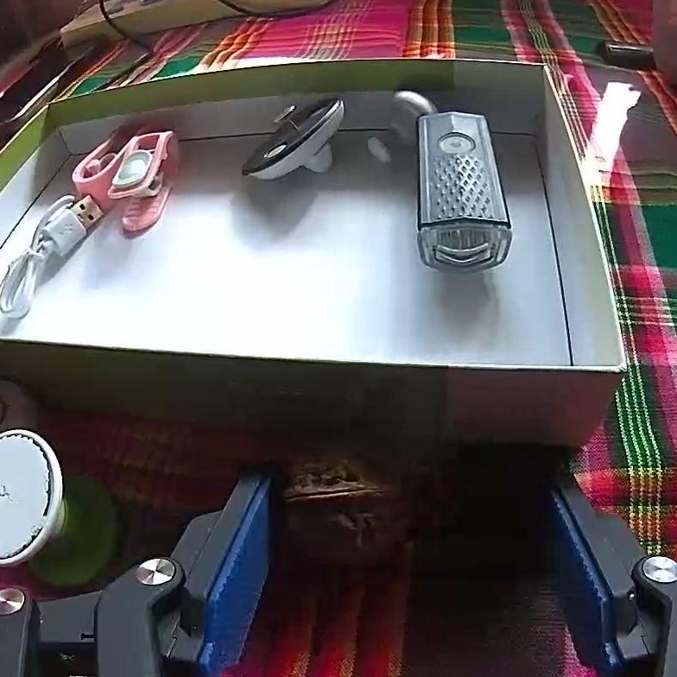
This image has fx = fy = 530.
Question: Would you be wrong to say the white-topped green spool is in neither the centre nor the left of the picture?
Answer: Yes

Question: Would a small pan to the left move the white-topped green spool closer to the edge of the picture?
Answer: No

